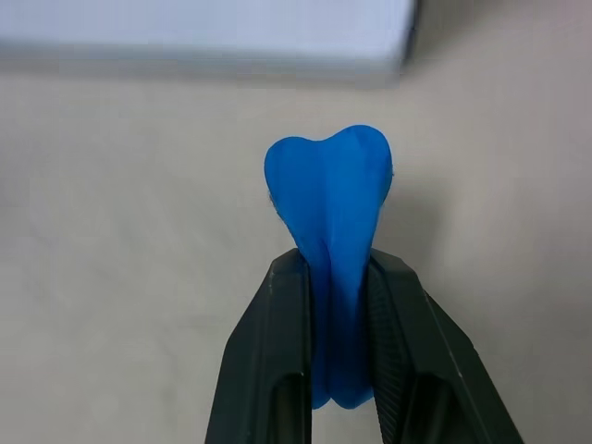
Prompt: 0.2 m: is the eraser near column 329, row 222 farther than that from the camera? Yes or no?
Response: no

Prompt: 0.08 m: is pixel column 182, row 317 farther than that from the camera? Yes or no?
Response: yes

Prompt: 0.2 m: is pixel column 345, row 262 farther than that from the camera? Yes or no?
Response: no

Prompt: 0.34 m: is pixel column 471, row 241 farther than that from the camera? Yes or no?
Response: no

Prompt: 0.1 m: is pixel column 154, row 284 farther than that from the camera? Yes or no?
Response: yes

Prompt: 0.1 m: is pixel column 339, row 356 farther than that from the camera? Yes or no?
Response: no

